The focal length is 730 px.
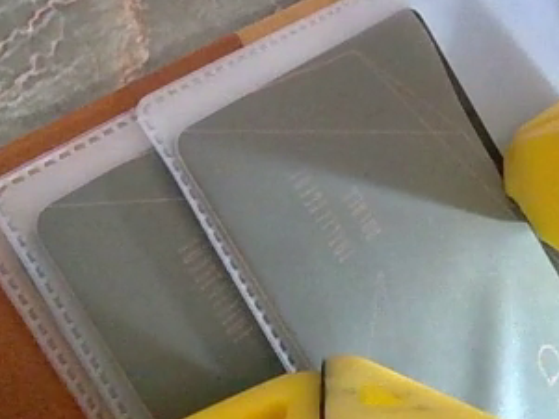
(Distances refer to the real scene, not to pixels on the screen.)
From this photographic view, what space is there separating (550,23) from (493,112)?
2.9 cm

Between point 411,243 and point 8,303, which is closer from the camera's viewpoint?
point 8,303

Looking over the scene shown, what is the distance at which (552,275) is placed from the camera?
0.417ft

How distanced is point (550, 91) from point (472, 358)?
5.6 cm

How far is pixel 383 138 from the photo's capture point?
117 millimetres

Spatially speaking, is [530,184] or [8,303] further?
[530,184]

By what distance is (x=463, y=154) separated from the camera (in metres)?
0.124

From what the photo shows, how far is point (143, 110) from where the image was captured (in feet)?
0.335

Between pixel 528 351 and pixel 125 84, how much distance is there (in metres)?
0.078

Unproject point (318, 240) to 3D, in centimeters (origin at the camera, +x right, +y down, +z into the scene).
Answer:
(0.6, 0.4, 10.8)

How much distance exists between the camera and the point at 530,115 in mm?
134

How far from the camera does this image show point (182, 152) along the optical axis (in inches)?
4.01

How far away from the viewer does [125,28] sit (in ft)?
0.350

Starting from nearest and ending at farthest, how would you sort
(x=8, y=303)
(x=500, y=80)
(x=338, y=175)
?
(x=8, y=303) → (x=338, y=175) → (x=500, y=80)

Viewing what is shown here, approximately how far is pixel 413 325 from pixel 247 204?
3.2 centimetres

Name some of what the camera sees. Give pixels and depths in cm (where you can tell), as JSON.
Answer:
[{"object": "shiny grey card", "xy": [353, 223], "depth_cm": 11.1}, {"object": "clear sleeves", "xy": [539, 0]}]

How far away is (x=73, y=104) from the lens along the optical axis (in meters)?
0.101

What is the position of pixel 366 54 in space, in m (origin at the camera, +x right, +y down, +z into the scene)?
(0.015, -0.026, 0.119)
